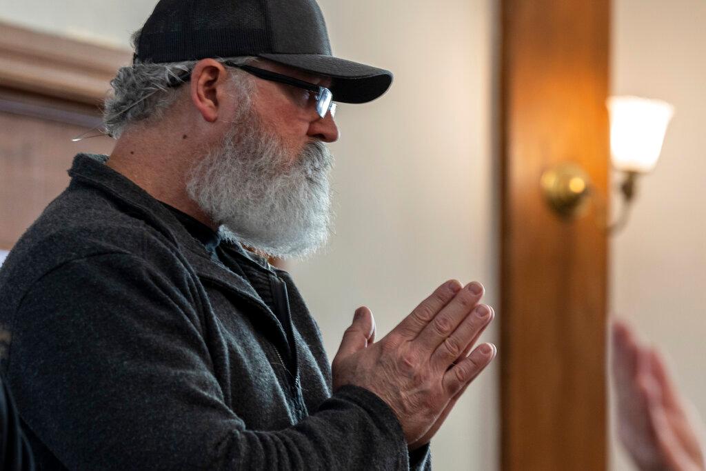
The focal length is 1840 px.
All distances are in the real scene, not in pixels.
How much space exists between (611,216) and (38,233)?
178 inches

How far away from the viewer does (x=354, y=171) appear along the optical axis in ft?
17.7

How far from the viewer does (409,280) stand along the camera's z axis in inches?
221

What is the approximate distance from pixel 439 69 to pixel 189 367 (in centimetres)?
382

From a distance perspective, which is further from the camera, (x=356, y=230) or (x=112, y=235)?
(x=356, y=230)

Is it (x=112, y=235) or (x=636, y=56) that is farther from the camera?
(x=636, y=56)

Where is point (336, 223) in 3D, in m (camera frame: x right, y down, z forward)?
(-0.05, -0.03, 5.38)

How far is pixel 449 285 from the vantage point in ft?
8.56

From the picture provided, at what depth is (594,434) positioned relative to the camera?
632 cm

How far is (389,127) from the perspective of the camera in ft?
18.3

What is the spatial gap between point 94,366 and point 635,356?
625 millimetres

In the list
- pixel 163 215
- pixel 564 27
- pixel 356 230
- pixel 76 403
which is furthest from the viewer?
pixel 564 27

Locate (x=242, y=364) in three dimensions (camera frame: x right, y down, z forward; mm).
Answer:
(-145, 169, 2413)

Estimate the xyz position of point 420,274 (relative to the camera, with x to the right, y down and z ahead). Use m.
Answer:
(0.21, 0.12, 5.68)

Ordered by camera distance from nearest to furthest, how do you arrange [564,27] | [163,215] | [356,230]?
1. [163,215]
2. [356,230]
3. [564,27]

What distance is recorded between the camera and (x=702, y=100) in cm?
731

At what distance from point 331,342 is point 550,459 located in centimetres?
122

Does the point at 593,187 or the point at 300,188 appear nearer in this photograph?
the point at 300,188

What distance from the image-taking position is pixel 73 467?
207cm

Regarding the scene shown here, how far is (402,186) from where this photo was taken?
18.5 feet

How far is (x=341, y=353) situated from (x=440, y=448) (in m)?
3.07

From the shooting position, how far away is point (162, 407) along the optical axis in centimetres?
205

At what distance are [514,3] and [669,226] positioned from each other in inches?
52.3
